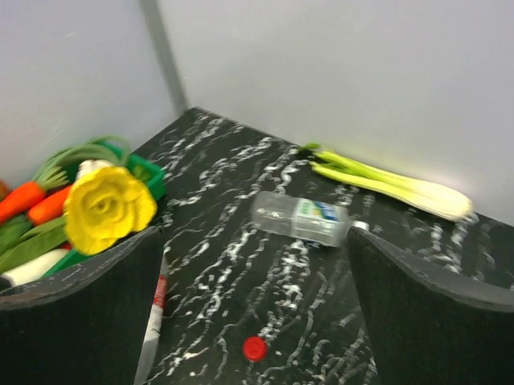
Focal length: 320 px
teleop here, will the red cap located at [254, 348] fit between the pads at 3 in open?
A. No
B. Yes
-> B
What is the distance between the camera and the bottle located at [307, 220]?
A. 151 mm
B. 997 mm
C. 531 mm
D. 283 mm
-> C
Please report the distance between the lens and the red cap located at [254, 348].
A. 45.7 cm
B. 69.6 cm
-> A
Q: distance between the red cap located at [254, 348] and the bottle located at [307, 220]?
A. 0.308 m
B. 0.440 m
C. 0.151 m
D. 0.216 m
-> D
